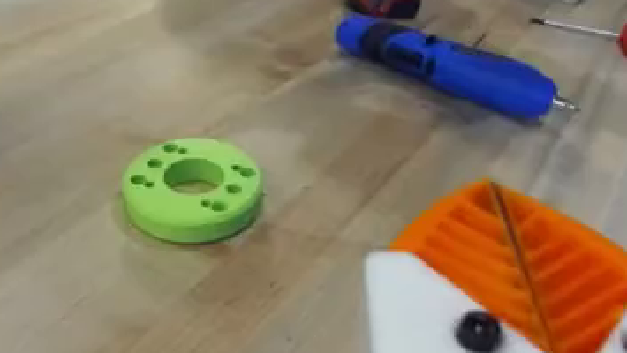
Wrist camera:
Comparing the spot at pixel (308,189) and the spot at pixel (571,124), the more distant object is the spot at pixel (571,124).
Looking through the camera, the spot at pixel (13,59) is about 0.553 m away.
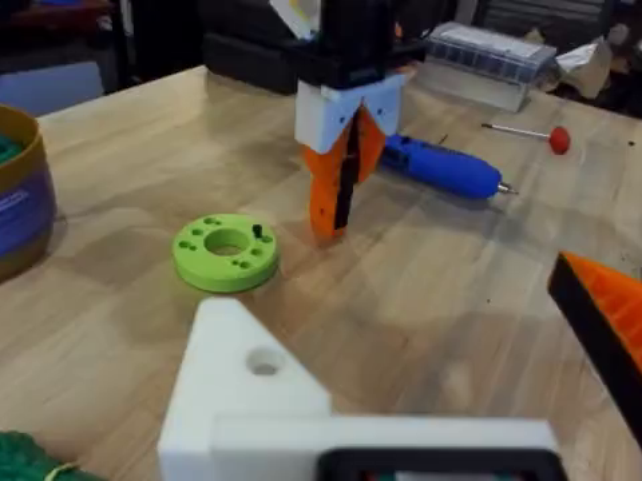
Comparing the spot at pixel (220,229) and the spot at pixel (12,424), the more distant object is the spot at pixel (220,229).
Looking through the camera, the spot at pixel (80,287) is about 0.388 m away.
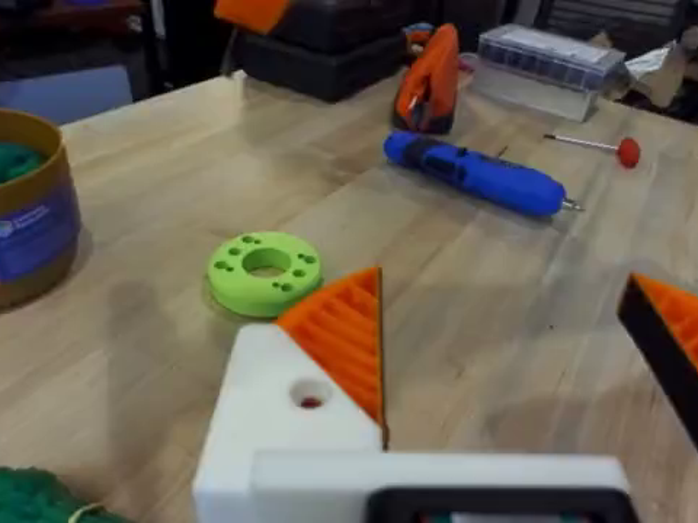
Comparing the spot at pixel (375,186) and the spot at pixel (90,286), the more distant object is the spot at pixel (375,186).
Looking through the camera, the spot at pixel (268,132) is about 0.657 m away.
